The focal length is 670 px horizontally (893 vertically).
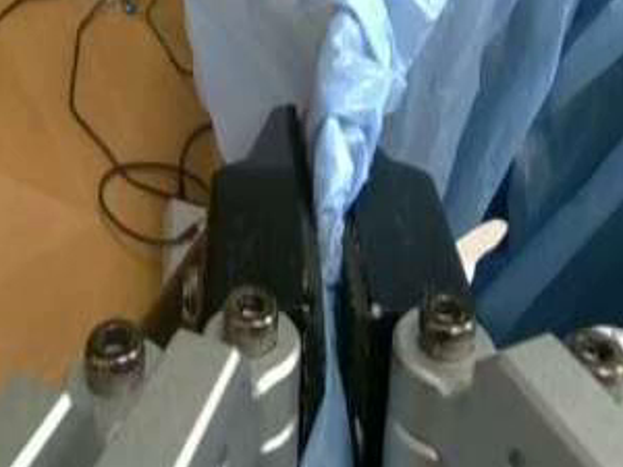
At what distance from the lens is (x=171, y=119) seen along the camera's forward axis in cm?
121.5

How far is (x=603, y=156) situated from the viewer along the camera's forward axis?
21.3 centimetres

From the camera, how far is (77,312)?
983 mm

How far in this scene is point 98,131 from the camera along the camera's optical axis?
1.118 metres

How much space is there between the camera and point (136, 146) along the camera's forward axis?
1150 mm

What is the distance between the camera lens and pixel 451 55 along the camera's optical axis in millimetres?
146

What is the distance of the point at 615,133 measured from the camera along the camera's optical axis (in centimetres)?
20.9

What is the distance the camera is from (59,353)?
94.4 centimetres

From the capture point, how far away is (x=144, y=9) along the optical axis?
1283 millimetres

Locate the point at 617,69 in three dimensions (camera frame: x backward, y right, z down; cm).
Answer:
(-19.6, 8.7, -3.6)
